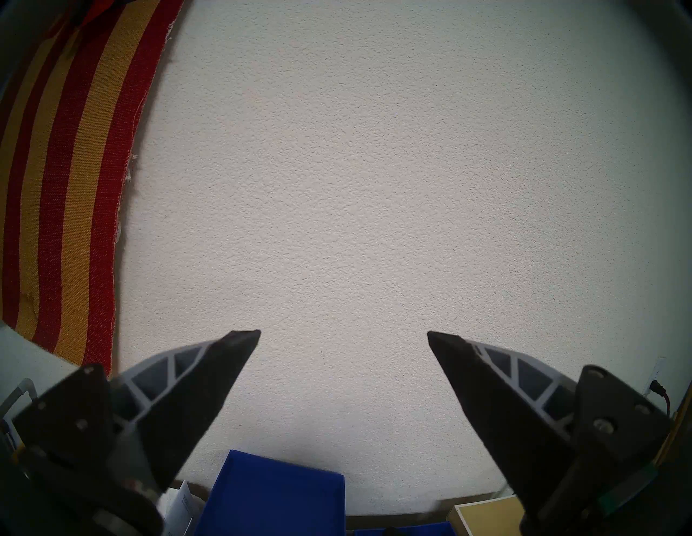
Depth ordering question: the surface at [488, 265] in front of the surface at [172, 444] relative to the camera? Yes or no?
no
From the camera, how far is the surface at [132, 339]? I need it in cm. A rough figure will do. Tell me briefly.
Somewhere near 30 cm.
Please tell me the depth of the surface at [284, 378] as seen from the camera. I need it in cm. A rough figure will do. Tell me briefly.
The surface at [284, 378] sits about 33 cm away.
Tell me the distance between the surface at [284, 378] and the surface at [237, 47]. I need it in cm. A rough figure will do. Tell me briefly.
My estimate is 39 cm.
Of the two, the surface at [463, 451] and the surface at [237, 47], which is closest to the camera? Tell me briefly.
The surface at [237, 47] is in front.
Estimate the distance from the camera to the surface at [513, 503]. I need it in cm. A rough figure will do. Tell me briefly.
Close to 36 cm.
